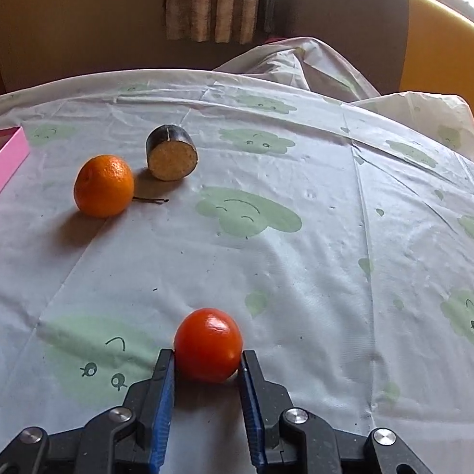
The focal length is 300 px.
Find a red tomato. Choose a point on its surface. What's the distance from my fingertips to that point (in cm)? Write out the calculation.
Where the fingertips would meet: at (208, 363), depth ≈ 12.9 cm
Red tomato: at (207, 344), depth ≈ 11.1 cm
Forward = object depth - fingertip depth = 11.1 - 12.9 = -1.8 cm
Right of the fingertips ≈ 0.0 cm
Down from the fingertips ≈ -1.2 cm
Straight-line distance = √(forward² + right² + down²) = √((-1.8)² + 0.0² + (-1.2)²) = 2.2 cm
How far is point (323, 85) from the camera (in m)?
0.530
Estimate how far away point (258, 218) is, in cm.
18.2
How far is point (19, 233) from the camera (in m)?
0.173
